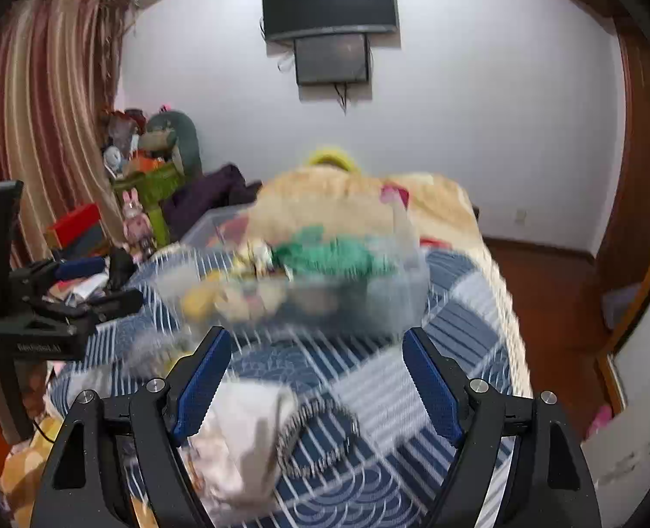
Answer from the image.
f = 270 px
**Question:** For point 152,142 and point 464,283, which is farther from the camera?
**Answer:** point 152,142

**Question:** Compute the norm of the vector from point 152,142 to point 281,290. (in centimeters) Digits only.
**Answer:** 184

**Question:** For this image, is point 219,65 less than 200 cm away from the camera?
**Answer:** Yes

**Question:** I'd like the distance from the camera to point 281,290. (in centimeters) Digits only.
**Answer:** 20

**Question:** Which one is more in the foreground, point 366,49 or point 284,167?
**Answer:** point 366,49

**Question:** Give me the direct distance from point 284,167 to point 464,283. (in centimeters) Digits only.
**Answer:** 153

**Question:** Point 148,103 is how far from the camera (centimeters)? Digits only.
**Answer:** 141

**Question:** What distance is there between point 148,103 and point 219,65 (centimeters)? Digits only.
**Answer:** 68

